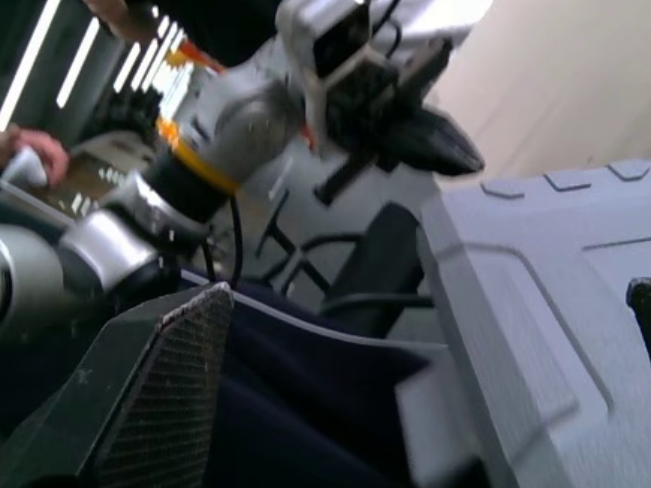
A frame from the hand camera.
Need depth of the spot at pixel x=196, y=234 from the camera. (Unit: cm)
41.1
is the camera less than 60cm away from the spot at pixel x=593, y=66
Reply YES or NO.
YES
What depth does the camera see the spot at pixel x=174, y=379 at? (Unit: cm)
7.9
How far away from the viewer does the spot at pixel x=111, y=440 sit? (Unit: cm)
6.3
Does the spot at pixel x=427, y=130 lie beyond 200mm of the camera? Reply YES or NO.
YES
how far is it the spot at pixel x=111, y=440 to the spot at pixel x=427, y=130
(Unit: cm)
31.6
